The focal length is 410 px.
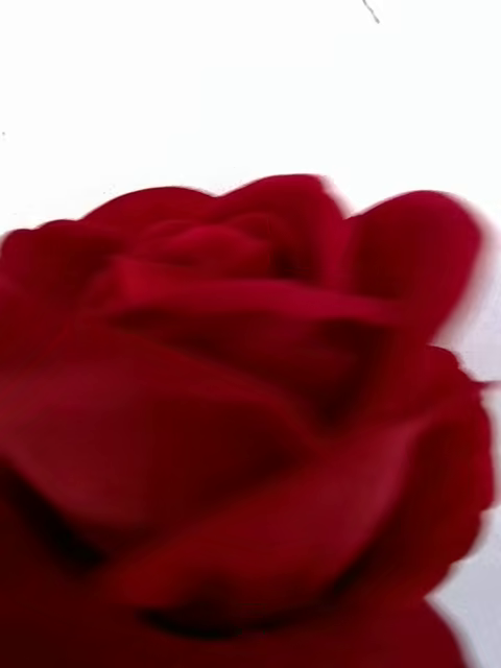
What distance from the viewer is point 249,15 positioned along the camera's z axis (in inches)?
3.54

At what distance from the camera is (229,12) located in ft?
0.295

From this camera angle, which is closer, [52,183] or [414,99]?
[414,99]

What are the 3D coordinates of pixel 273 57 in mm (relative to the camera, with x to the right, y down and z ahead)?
(6, -62, 90)

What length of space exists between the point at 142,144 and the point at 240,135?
0.081 ft

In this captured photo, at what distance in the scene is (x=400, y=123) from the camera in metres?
0.086

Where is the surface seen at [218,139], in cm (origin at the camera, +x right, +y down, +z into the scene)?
(-0.6, -4.6, 9.5)

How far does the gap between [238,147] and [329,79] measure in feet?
0.079

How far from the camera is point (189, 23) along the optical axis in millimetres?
93

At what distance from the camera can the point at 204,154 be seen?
0.316 feet

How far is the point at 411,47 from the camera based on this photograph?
0.084 meters

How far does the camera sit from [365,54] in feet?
0.277

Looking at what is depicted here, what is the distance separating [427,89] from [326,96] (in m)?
0.021

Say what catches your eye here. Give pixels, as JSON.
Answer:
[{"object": "red rose", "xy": [240, 418]}]

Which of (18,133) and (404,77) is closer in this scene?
(404,77)

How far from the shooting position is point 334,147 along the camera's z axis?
9.0cm

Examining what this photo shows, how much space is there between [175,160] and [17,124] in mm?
45
